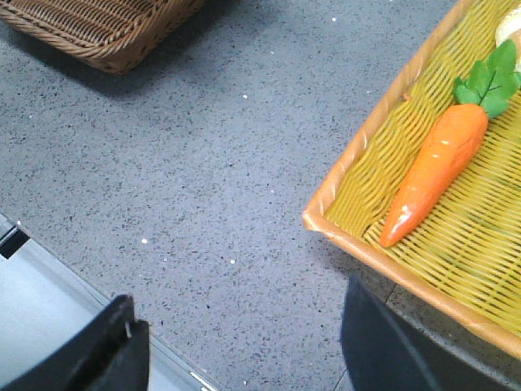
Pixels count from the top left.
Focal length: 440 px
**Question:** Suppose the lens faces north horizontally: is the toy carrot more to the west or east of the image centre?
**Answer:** east

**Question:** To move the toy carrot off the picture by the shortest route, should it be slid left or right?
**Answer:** right

